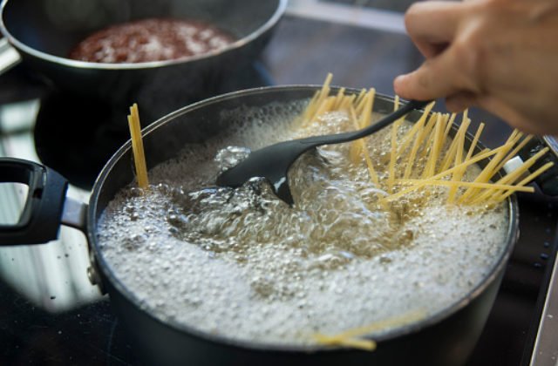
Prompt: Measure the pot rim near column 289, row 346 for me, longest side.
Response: 0.225 m

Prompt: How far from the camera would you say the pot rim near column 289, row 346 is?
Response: 0.407 m

